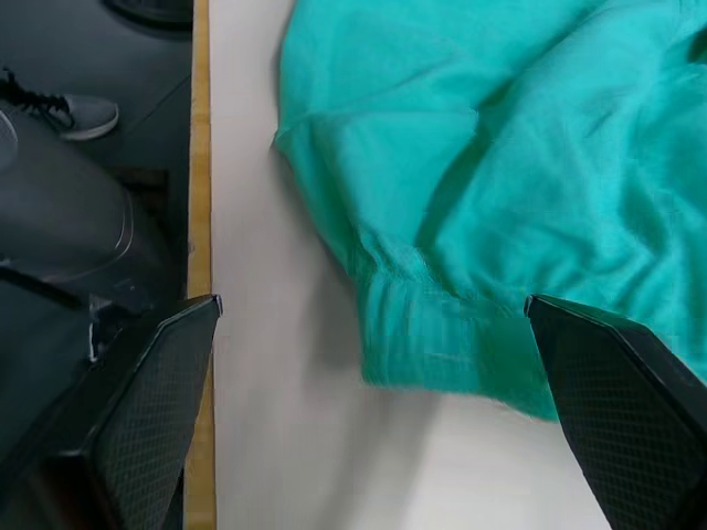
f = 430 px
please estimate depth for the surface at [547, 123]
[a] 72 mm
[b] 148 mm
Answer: [b]
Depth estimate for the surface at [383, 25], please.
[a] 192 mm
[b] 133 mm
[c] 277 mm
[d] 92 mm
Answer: [a]
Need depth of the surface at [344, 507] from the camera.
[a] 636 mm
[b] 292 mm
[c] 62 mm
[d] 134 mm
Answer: [d]
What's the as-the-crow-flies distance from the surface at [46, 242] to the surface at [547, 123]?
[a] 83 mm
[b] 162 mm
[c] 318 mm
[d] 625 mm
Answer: [c]
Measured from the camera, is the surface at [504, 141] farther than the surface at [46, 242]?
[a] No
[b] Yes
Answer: [a]
